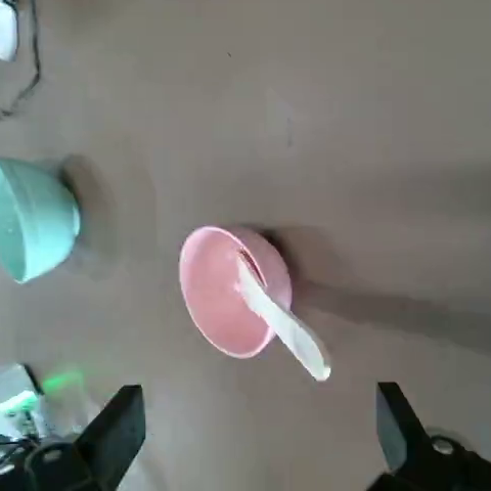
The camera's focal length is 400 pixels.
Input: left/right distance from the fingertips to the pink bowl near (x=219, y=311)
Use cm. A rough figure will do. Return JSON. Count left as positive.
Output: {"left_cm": 6}
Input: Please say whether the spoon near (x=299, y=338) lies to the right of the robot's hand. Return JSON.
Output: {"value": true}
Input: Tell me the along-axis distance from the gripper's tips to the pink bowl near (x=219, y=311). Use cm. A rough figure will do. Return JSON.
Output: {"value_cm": 23}
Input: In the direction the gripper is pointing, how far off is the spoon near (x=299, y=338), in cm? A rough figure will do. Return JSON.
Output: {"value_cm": 8}
